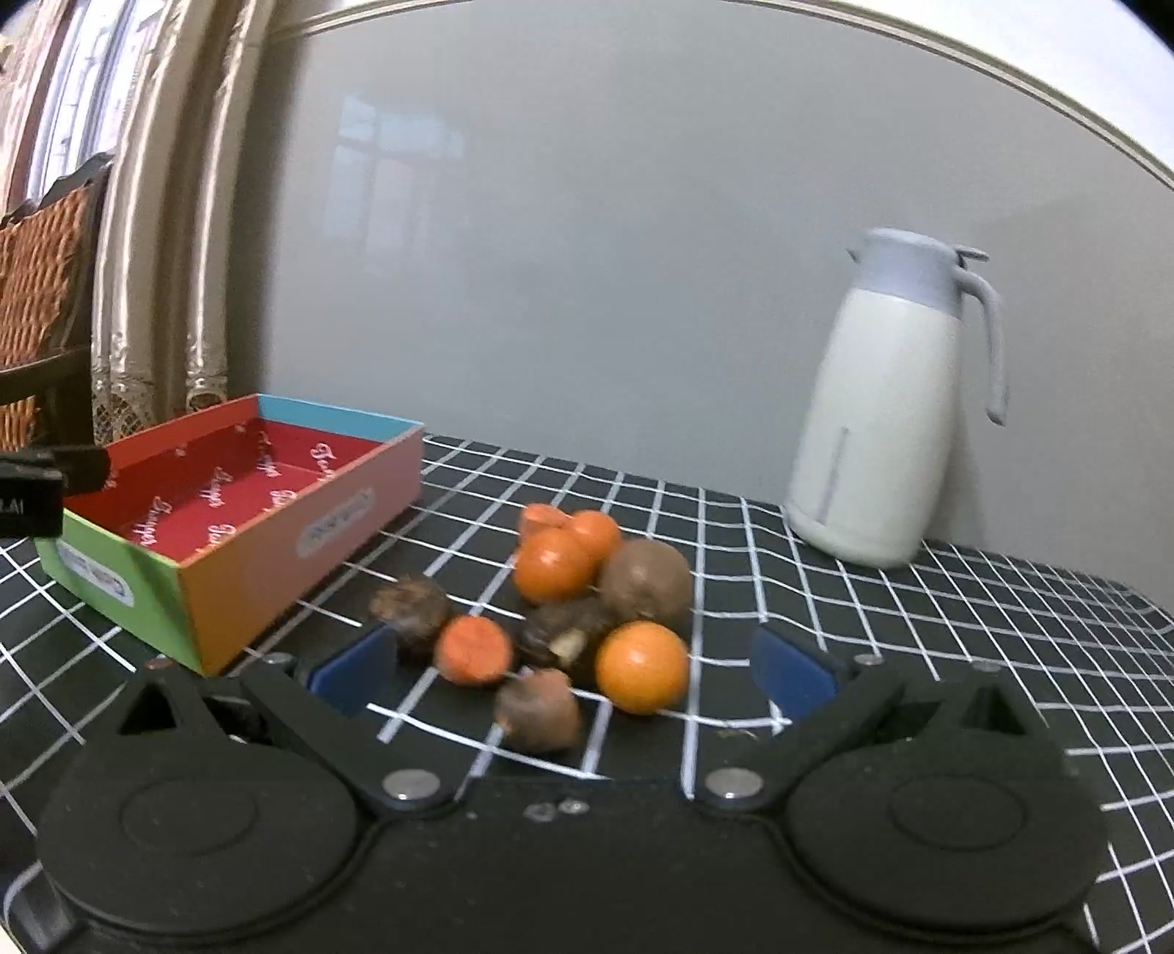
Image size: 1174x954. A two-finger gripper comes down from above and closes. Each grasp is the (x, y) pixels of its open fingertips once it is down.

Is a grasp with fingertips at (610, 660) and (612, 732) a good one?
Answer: No

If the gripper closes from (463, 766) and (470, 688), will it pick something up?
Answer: No

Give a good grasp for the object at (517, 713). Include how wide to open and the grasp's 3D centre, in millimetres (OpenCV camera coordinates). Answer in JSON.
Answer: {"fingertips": [[458, 721], [609, 734]], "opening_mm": 60, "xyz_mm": [-17, 92, 202]}

